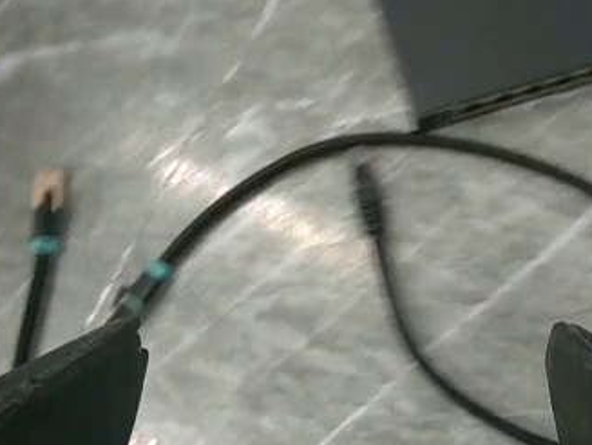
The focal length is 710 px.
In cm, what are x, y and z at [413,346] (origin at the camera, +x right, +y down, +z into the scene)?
(5.3, 5.6, 31.5)

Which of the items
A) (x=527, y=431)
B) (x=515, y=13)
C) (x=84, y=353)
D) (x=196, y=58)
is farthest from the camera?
(x=196, y=58)

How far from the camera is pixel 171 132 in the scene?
0.365m

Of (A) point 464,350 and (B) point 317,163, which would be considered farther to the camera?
(B) point 317,163

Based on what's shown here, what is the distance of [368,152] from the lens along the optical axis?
13.50 inches

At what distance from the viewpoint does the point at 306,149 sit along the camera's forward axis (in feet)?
1.137

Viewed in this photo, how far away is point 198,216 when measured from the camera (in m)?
0.352

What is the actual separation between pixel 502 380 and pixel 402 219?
8.6 centimetres

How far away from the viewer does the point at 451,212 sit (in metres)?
0.328

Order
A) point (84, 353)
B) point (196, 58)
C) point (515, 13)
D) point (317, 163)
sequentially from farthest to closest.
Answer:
point (196, 58)
point (317, 163)
point (515, 13)
point (84, 353)

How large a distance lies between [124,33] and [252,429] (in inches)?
8.36

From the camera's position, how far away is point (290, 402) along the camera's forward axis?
322 mm

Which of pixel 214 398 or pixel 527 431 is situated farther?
pixel 214 398

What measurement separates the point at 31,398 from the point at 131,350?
41 mm

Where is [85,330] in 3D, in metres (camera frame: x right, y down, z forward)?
(-0.099, 0.052, 0.349)

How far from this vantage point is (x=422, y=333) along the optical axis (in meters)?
0.318

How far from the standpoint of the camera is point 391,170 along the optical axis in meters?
0.339

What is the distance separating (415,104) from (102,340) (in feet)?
0.714

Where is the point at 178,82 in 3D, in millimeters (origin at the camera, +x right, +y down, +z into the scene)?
(-58, -70, 371)

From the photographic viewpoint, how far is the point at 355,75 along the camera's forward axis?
0.353m

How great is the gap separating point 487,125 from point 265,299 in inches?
5.26

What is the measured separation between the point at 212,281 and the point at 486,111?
15.3cm

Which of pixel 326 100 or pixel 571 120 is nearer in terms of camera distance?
pixel 571 120
